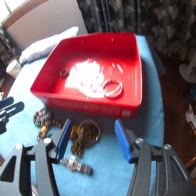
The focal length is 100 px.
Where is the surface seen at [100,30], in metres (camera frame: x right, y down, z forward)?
(0.027, -0.600, 0.758)

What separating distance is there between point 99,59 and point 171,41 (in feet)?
2.885

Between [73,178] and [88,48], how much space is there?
38.3 cm

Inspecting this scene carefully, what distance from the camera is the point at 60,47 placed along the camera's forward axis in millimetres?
300

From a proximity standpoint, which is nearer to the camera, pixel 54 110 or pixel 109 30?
pixel 54 110

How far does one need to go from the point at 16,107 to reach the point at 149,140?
263mm

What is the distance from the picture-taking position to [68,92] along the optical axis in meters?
0.264

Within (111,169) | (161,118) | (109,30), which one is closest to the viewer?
(111,169)

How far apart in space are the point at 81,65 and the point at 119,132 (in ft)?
0.850

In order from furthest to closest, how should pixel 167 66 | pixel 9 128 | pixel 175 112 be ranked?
pixel 167 66 → pixel 175 112 → pixel 9 128

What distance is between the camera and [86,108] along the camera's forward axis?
20.0 centimetres

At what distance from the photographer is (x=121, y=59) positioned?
0.947 ft

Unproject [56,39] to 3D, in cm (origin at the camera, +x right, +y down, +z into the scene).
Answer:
(-17.7, -25.5, 35.9)

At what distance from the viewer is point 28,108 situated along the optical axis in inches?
10.47

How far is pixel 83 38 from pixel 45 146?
0.326 metres

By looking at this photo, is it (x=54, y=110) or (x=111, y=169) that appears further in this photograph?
(x=54, y=110)

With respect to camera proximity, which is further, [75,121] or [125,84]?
[125,84]

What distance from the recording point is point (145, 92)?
22.5 cm

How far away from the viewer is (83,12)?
624 millimetres

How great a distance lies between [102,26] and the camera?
0.717 metres

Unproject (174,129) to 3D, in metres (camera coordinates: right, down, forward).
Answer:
(0.607, 0.248, 0.597)

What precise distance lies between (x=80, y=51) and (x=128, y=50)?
17.1 cm

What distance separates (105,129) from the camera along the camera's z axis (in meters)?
0.204
